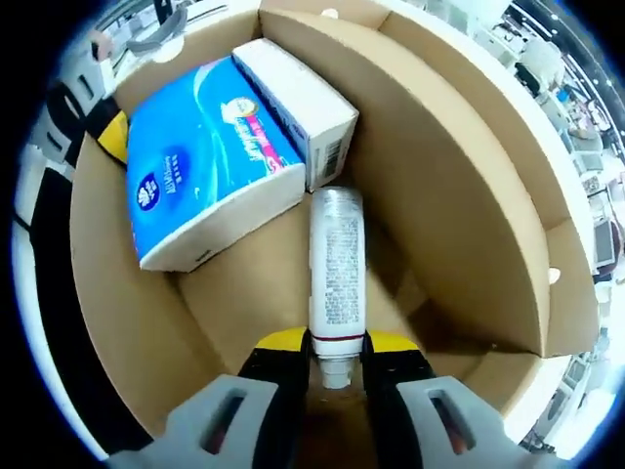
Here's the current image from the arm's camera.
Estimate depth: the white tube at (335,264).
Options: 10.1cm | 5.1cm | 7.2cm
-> 10.1cm
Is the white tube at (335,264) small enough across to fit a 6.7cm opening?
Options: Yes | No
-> Yes
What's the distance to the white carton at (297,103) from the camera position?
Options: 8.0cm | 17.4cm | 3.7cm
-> 8.0cm
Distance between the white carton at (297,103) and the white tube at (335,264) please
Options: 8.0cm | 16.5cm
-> 8.0cm
